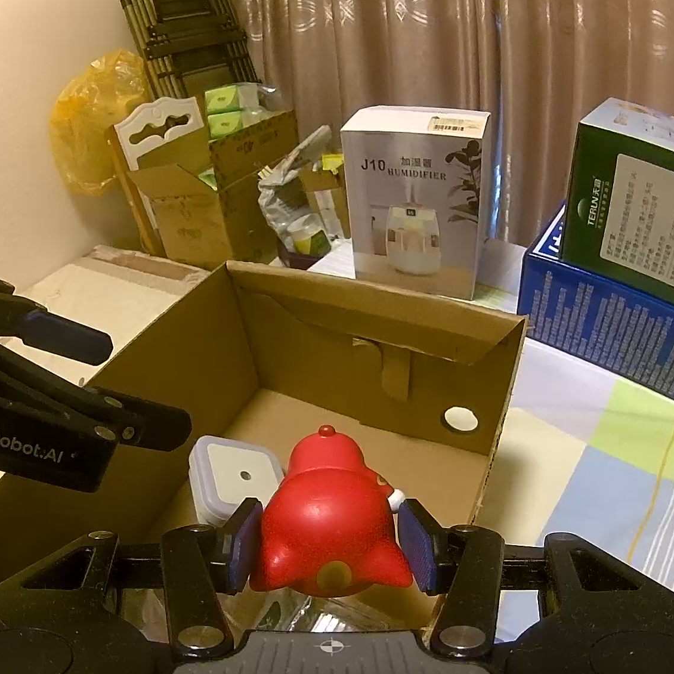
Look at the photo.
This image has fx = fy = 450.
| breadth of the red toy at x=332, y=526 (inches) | 1.5 |
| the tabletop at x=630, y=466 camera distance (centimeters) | 29.2 |
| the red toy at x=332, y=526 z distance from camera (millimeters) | 117 |
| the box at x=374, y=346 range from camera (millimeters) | 288 |
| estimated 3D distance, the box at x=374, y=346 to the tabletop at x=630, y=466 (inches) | 8.9 |
